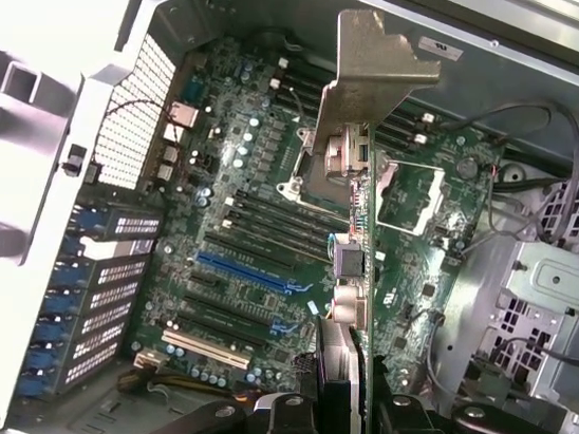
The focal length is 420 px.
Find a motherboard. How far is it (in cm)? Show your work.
Position in the image: (240, 281)
Edges: (148, 186), (451, 288)
Size in the image = √((451 − 148)² + (288 − 186)²) = 320 px
Actual size ≈ 30.5 cm
Distance = focal length × actual size / size in the image = 420 × 30.5 / 320 = 40.0 cm
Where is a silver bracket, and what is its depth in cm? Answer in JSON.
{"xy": [381, 71], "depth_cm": 9.8}
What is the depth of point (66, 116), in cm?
41.0
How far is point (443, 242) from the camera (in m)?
0.404
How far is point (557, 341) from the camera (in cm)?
33.3
